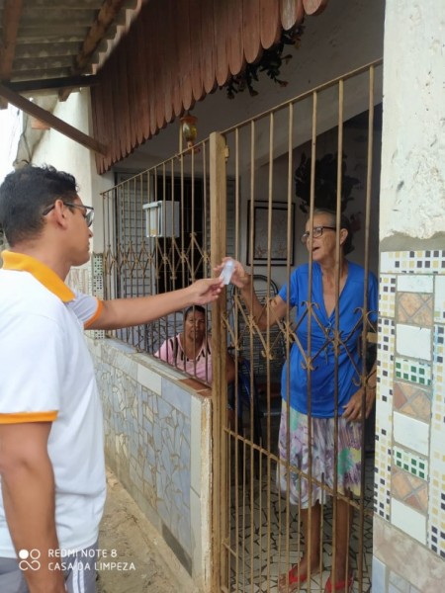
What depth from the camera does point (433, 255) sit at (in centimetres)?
104

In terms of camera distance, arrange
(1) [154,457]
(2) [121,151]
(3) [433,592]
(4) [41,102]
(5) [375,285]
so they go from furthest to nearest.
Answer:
(4) [41,102] > (2) [121,151] > (1) [154,457] > (5) [375,285] > (3) [433,592]

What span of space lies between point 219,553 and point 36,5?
313cm

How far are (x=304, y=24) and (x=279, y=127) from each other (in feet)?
2.68

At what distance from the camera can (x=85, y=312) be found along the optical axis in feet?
6.06

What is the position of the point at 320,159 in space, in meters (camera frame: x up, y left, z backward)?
(1.34, -0.97, -4.48)

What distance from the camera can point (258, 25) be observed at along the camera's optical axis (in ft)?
5.75

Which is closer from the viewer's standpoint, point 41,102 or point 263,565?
point 263,565

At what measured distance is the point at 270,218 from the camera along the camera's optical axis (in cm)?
175

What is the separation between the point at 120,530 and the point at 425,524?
2.45m

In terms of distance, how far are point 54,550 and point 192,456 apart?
1.25m

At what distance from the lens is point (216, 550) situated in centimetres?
220

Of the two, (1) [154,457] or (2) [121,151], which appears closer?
(1) [154,457]

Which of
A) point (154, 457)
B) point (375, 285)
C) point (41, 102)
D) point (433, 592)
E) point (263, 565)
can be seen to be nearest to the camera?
point (433, 592)

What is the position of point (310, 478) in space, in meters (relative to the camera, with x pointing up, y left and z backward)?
(-0.65, -0.31, -1.62)

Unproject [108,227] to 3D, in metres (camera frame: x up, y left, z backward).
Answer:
(0.61, 1.02, -4.07)

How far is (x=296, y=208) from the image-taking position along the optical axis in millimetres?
4680

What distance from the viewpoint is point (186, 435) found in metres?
2.40

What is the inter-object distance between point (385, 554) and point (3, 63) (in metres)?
3.46

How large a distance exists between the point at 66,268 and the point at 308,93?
0.96 m

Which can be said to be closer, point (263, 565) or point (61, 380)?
point (61, 380)

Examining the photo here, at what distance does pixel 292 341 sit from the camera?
5.48ft

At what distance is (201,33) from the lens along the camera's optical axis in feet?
7.14
